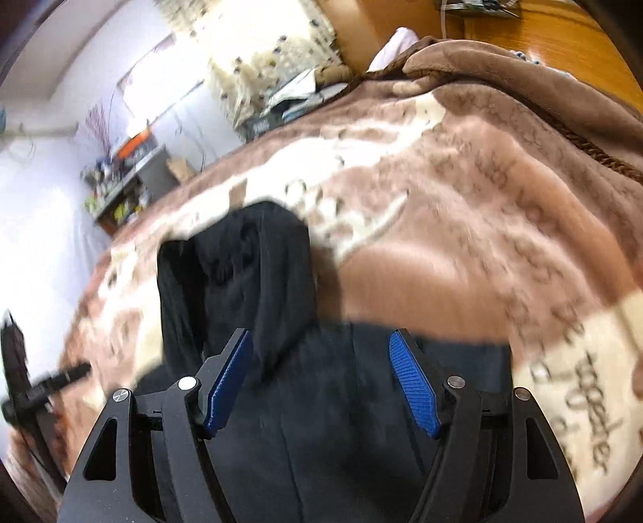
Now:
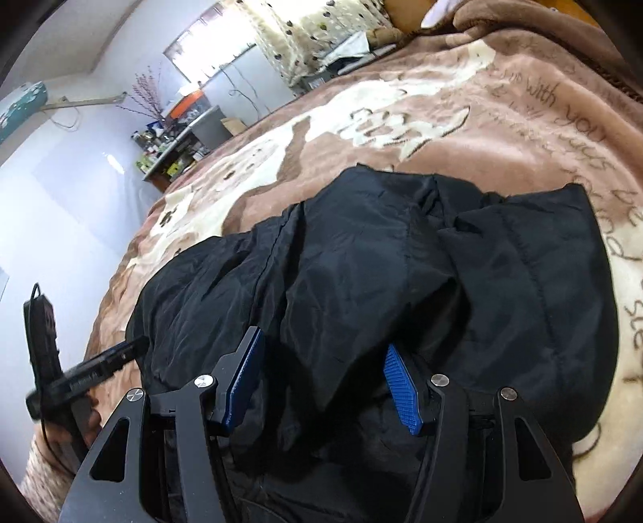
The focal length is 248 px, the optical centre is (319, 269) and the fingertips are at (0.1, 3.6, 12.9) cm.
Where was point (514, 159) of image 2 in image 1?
[445, 283]
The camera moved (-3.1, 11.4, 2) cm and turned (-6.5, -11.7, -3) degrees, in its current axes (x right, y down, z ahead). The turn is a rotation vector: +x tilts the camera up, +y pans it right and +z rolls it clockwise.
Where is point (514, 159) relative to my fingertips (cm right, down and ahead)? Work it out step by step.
In image 1: (445, 283)
Lens distortion: too large to triangulate
Estimated depth ~ 18.2 cm
Right of the camera ~ 20.7 cm
Down from the camera ~ -11.7 cm
From the fingertips = (right, down, depth) - fingertips = (20.7, -11.7, 18.2) - (0.1, 3.6, 12.9) = (20.6, -15.3, 5.3) cm
Would the fingertips close on that exact spot? no
